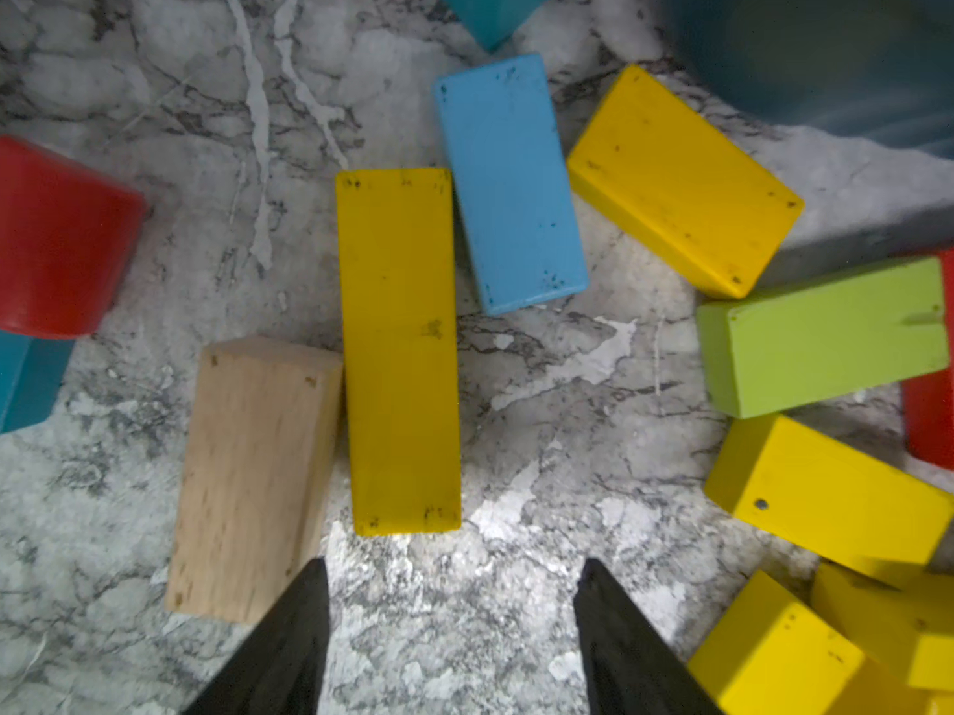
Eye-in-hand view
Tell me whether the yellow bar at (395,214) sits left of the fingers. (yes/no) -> yes
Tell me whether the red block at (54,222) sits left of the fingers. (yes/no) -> yes
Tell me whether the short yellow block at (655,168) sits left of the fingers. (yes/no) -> no
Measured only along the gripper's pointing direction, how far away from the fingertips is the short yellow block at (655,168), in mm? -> 53 millimeters
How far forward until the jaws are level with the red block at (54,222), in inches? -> 1.3 inches
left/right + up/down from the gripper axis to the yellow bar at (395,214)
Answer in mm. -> 12 millimeters left and 64 millimeters up
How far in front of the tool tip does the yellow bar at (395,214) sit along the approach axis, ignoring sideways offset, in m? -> 0.046 meters
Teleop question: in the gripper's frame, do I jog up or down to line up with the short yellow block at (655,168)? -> up
